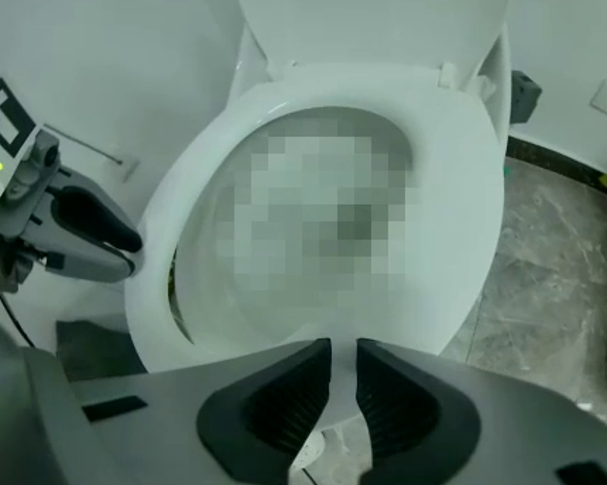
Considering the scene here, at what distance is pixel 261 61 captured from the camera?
302 mm

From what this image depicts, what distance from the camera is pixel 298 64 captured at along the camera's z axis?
0.917ft

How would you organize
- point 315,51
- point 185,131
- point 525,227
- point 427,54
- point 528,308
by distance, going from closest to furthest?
point 427,54 → point 315,51 → point 528,308 → point 525,227 → point 185,131

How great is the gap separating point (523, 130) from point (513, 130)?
3.3 cm

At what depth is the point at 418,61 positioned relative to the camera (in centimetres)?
19.4

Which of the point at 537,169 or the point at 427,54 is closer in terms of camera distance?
the point at 427,54

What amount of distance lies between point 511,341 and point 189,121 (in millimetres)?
1216

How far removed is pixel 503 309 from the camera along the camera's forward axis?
39.3cm

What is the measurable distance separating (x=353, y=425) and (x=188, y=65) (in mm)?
1212

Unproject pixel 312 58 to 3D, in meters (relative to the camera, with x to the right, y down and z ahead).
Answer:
(0.002, -0.278, 0.262)

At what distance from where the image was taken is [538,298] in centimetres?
35.9

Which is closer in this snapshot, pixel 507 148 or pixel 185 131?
pixel 507 148

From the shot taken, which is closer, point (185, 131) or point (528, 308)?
point (528, 308)

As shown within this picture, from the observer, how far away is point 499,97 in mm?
145

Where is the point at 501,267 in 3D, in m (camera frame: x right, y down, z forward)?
(0.530, 0.075, 0.425)

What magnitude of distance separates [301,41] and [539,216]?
2.592 feet

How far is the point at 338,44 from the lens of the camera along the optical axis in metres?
0.229

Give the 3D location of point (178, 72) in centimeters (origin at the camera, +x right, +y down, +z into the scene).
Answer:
(-44.9, -55.8, 57.1)

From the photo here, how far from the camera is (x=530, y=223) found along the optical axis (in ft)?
1.383

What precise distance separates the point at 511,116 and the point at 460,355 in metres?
0.561

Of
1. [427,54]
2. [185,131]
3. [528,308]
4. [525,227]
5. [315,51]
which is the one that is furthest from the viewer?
[185,131]

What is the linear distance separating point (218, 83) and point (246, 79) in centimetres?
56.9

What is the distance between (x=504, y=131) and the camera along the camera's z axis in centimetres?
14.8
